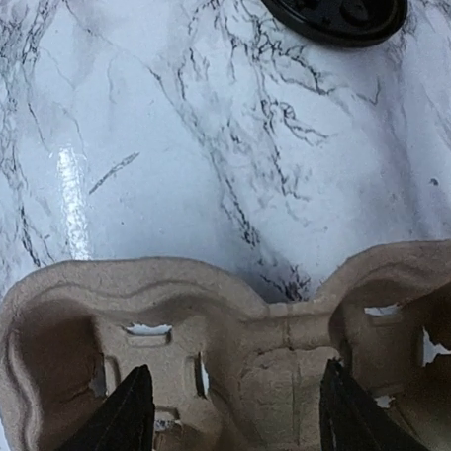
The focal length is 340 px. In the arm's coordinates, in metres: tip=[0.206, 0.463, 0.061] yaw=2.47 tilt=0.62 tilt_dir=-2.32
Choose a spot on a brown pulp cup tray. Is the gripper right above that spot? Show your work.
Brown pulp cup tray: pixel (70, 344)
Where the gripper would land: (232, 356)
Gap right in the image ≈ -0.068 m
Gap up in the image ≈ 0.002 m
Image right, in the arm's axes = (cos(yaw), sin(yaw)) = (cos(2.47), sin(2.47)) = (-0.783, 0.622)
Image up, in the arm's axes = (-sin(yaw), cos(yaw)) = (-0.622, -0.783)
Move = gap right × image right + gap up × image up = -0.068 × (-0.783, 0.622) + 0.002 × (-0.622, -0.783) = (0.052, -0.044) m
Goal = tip + move = (0.206, 0.463) + (0.052, -0.044) = (0.258, 0.419) m
Length of the move = √(0.052² + (-0.044)²) = 0.068 m
Lined up (within 0.02 m)? 0.068 ≥ 0.02, so no
